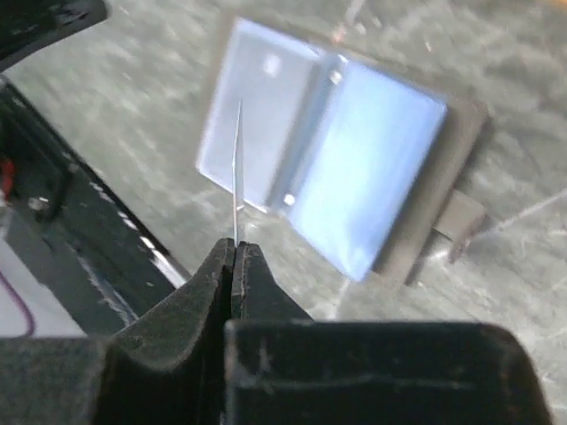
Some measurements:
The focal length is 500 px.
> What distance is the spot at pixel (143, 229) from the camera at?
36.1cm.
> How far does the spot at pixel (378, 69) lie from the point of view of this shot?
25.0cm.
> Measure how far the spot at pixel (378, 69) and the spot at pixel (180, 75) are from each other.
13.5cm.
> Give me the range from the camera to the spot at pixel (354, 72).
24.9cm.
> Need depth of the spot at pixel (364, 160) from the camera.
24.5cm.
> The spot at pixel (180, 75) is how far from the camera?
31.7cm.
